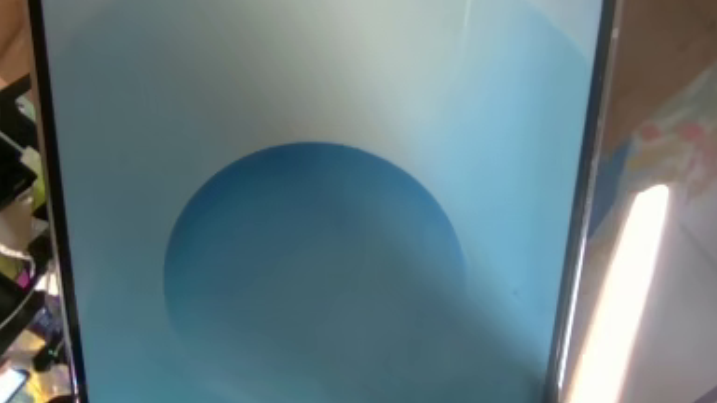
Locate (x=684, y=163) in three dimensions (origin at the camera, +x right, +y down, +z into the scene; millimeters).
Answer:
(1675, -196, 3242)

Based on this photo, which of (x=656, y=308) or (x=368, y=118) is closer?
(x=368, y=118)

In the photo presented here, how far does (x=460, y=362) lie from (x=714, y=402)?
3405 mm

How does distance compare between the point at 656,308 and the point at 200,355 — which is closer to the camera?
the point at 200,355

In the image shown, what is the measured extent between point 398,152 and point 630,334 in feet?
10.590

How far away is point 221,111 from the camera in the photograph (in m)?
0.076

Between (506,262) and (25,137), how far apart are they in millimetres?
438

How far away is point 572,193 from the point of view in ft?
0.265

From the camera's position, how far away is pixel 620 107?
1004mm

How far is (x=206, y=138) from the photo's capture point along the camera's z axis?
0.077m

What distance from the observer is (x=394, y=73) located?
76 millimetres

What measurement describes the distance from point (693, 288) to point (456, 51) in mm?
3445

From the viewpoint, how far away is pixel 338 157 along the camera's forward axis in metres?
0.078

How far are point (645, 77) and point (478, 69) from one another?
3.348 ft

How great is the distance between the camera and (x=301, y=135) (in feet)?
0.253

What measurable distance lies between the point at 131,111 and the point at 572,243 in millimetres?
60

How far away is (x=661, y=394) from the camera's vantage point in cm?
309.2

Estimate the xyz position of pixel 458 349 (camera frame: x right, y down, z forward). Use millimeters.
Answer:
(14, 21, 86)

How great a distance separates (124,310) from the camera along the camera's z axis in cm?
8.3

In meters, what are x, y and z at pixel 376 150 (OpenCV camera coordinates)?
(0.002, -0.007, 0.078)

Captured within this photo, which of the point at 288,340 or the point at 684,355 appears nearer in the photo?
the point at 288,340
